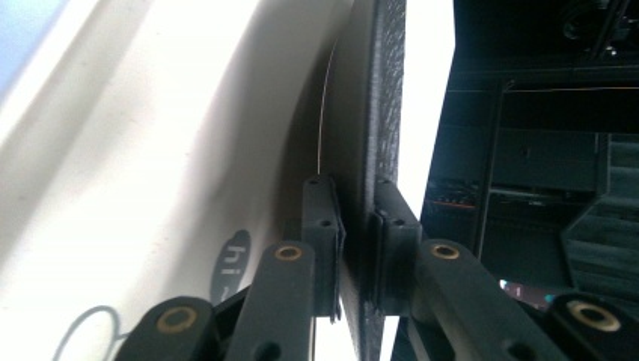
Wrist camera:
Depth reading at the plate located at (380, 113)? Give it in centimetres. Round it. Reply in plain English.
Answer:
Around 8 centimetres.
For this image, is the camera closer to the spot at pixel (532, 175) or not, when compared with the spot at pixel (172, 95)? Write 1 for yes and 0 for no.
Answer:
0
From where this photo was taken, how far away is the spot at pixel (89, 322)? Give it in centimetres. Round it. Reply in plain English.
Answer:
Roughly 8 centimetres from the viewpoint.
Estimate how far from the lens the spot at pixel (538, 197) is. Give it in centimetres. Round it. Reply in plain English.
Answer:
Roughly 179 centimetres.
